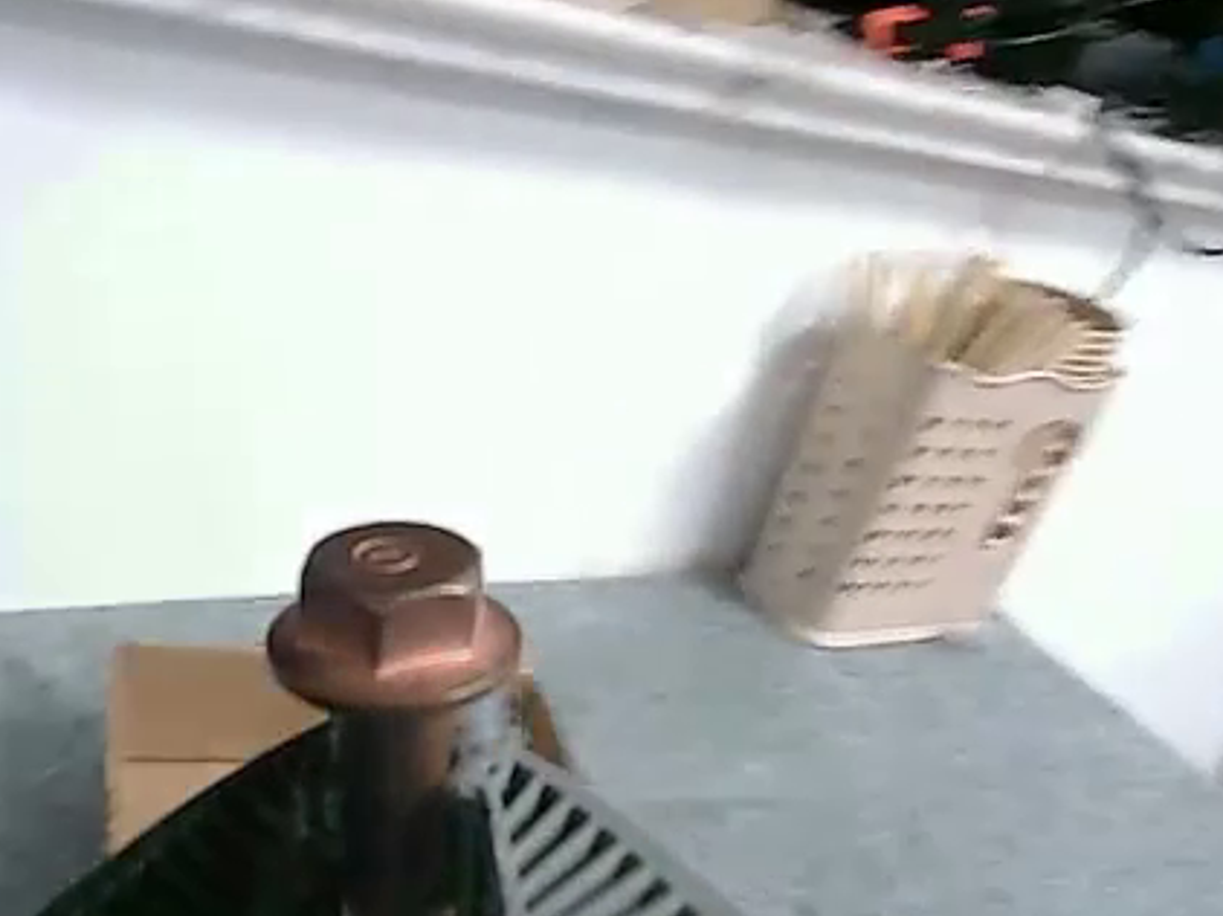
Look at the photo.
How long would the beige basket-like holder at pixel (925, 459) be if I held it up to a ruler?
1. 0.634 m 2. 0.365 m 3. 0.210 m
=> 3. 0.210 m
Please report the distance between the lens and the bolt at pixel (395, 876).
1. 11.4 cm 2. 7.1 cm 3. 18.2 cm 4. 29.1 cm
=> 1. 11.4 cm
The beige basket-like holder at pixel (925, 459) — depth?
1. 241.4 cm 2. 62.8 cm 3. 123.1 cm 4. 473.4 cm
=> 2. 62.8 cm
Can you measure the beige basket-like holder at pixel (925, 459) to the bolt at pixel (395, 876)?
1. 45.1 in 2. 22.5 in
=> 2. 22.5 in
